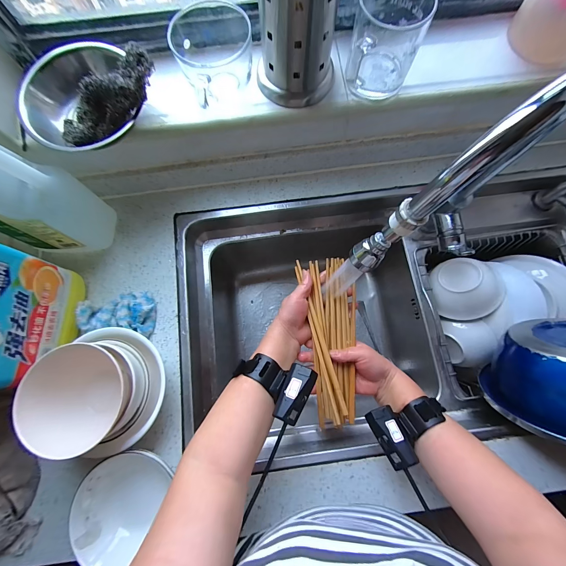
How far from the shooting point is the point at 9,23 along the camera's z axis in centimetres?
39.1

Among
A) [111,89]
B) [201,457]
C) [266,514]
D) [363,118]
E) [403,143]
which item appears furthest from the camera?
[403,143]

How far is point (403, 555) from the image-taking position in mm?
196

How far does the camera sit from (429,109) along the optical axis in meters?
0.449

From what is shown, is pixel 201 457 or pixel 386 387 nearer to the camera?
pixel 201 457

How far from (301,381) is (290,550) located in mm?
162

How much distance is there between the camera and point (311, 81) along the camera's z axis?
16.37 inches

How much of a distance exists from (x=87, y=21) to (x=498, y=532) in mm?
807

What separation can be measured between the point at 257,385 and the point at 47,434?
0.274 meters

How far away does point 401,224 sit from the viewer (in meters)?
0.298

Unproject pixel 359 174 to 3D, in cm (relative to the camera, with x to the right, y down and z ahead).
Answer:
(14.5, -20.6, 52.5)

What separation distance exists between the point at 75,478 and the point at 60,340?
19.9 centimetres

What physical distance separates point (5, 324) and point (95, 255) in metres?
0.193

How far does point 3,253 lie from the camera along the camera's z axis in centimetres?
33.6

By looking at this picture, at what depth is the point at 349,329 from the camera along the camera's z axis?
0.424 meters

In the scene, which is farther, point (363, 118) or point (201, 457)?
point (363, 118)

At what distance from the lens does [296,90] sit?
42.3 centimetres

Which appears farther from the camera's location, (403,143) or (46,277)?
(403,143)

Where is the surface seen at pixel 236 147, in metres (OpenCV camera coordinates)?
(-0.081, -0.232, 0.474)

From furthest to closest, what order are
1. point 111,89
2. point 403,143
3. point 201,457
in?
point 403,143, point 111,89, point 201,457

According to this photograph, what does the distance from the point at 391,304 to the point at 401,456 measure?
1.226ft

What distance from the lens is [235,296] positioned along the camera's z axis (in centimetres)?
70.2

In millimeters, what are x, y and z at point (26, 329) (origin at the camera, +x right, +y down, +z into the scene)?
(-341, 61, 366)
